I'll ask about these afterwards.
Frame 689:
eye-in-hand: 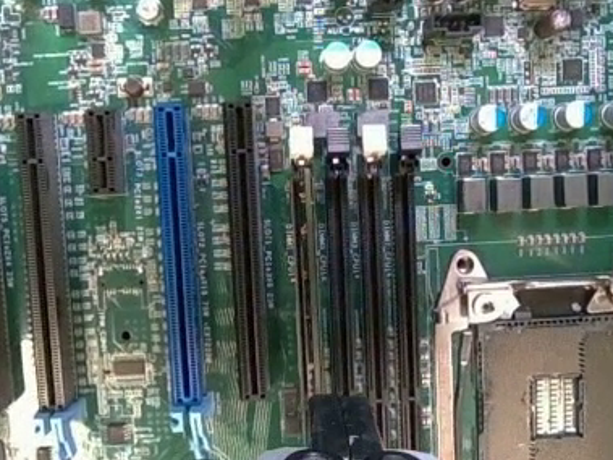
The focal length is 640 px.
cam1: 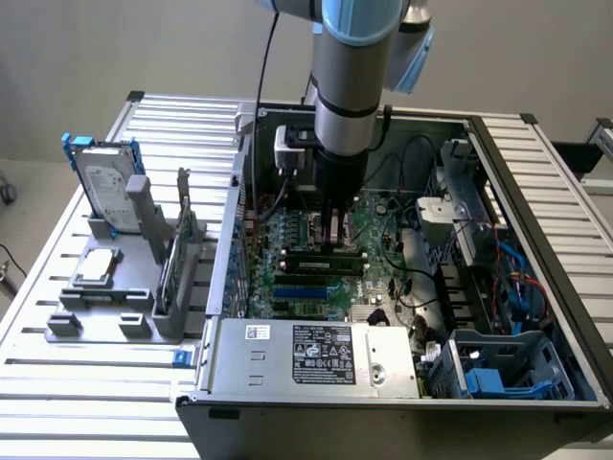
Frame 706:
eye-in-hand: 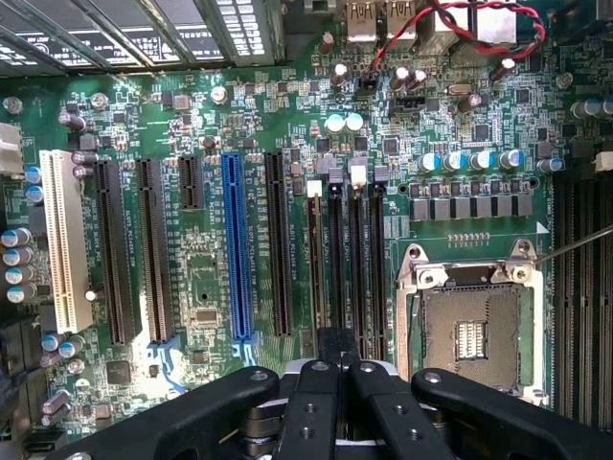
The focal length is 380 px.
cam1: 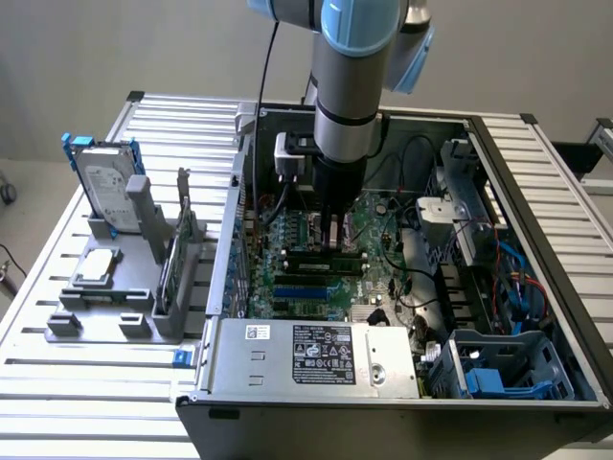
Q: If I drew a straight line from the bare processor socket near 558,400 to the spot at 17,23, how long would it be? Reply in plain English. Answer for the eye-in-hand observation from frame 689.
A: Roughly 0.208 m in a straight line.
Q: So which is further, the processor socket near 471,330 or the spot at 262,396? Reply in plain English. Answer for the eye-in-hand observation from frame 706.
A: It would be the processor socket near 471,330.
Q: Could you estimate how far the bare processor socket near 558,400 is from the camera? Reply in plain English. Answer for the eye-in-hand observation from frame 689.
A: 0.206 m.
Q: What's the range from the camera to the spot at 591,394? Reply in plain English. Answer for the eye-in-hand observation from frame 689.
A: It's about 0.206 m away.
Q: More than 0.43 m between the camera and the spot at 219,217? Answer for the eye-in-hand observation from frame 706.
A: No.
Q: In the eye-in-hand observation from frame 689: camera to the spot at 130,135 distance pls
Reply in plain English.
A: It's roughly 0.196 m from the lens.
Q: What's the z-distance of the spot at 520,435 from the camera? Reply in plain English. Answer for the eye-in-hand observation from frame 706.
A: Roughly 0.081 m from the viewpoint.
